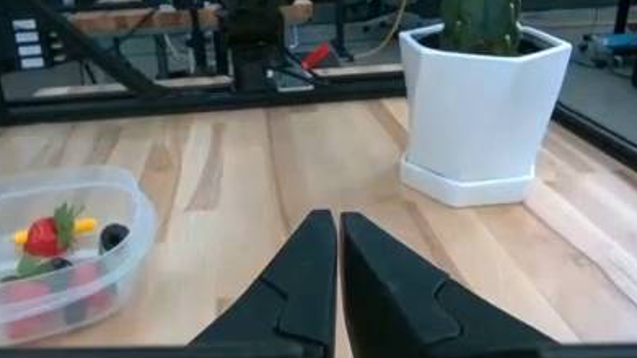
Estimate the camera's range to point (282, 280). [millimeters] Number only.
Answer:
75
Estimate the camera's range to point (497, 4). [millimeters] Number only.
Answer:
439
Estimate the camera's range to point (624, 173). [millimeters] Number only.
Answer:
529
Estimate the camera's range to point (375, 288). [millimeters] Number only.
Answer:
84
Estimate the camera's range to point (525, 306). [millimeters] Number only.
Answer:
360
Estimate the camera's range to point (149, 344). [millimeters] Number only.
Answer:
338
